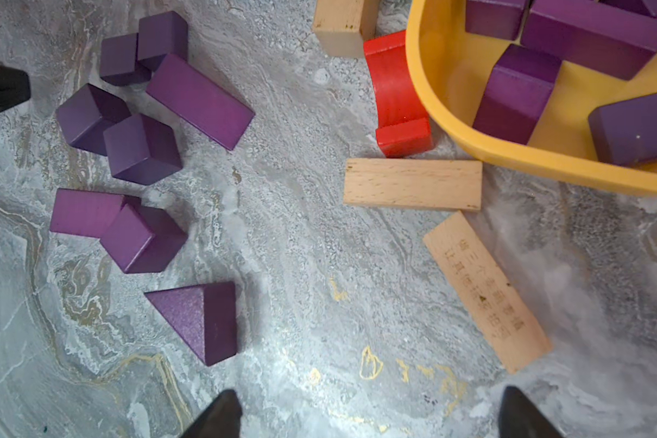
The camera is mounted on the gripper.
Give the lateral move that would center the gripper on the storage bin at (575, 174). Report lengths in meters. Round it.
right 0.08
How far does the TCP still need to travel forward to reach the level of the storage bin at (575, 174)? Report lengths in meters. Round it. Leave out the unit.
0.06
Compute the distance along the gripper's forward axis from the finger tips to the tan blocks at (411, 183). Report lengths in meters. Round it. Leave out the unit.
0.12
Is the tan blocks at (411, 183) left or right of the robot hand?
right
